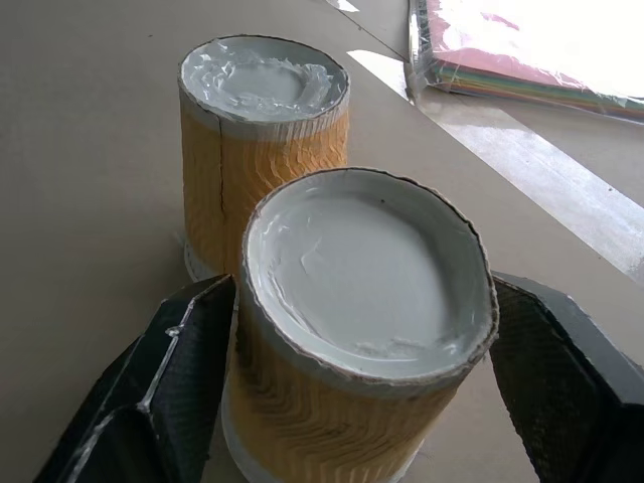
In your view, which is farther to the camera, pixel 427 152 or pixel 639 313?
pixel 427 152

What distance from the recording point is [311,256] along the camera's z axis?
3.19 inches

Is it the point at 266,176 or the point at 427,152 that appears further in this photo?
the point at 427,152

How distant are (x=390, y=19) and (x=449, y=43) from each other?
7.8cm

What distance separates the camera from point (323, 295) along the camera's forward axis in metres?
0.076

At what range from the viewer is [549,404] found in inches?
2.67

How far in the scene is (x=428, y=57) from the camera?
278mm

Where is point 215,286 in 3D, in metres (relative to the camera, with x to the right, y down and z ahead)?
(-0.022, 0.010, 0.088)

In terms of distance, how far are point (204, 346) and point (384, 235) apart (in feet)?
0.144

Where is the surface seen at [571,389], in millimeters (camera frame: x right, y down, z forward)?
(41, 24, 63)

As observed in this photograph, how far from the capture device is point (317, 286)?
7.7 centimetres

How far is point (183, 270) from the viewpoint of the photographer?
16.4 centimetres

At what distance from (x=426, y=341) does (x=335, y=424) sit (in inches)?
0.90

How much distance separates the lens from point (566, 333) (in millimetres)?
65

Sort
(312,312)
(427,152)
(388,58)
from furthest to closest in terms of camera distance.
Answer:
(388,58), (427,152), (312,312)

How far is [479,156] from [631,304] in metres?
0.109

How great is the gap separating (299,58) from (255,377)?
101mm

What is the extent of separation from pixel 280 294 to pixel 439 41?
0.278 metres

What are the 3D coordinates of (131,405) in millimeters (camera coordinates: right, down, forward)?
(-27, 24, 58)

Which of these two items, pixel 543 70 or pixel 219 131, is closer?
pixel 219 131

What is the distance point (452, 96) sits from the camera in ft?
0.907

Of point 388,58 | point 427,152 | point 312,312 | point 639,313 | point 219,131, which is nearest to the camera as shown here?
point 312,312

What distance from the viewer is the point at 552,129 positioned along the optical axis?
0.266 meters
